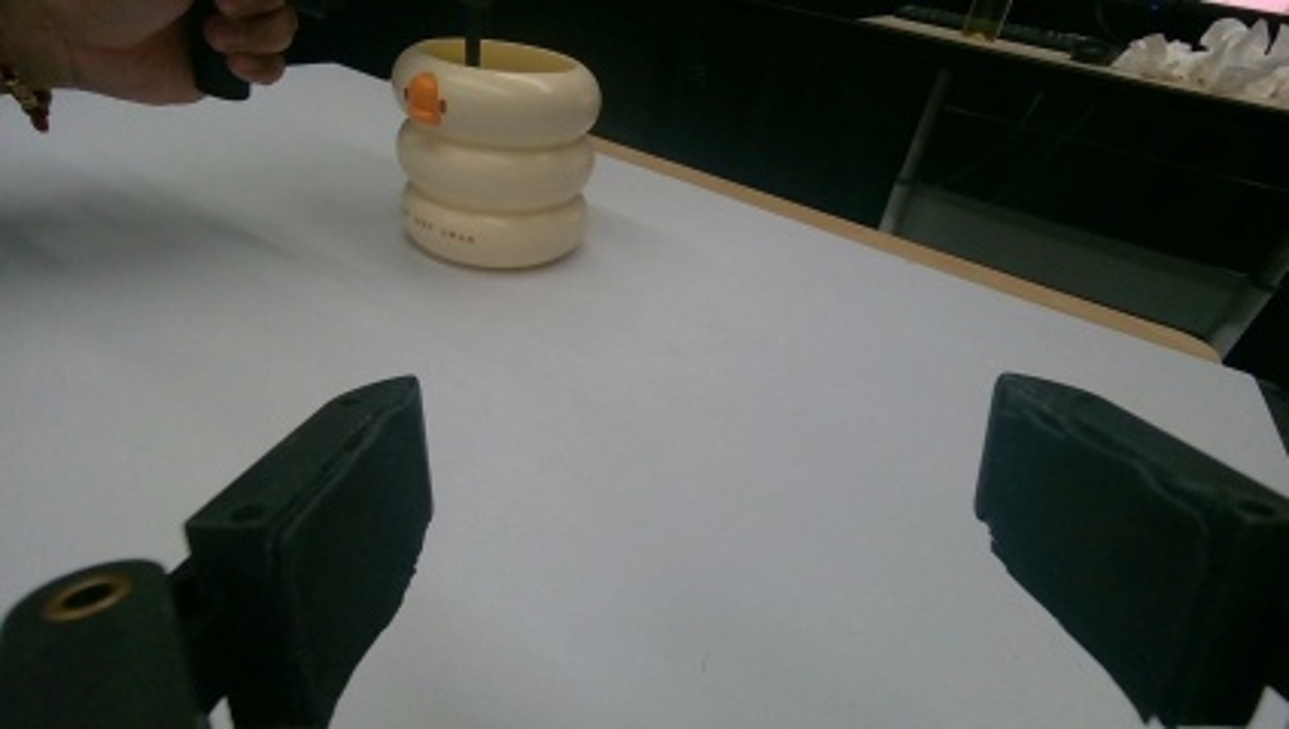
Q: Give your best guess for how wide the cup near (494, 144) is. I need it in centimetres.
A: 9.5 cm
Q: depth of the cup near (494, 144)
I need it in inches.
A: 12.2 in
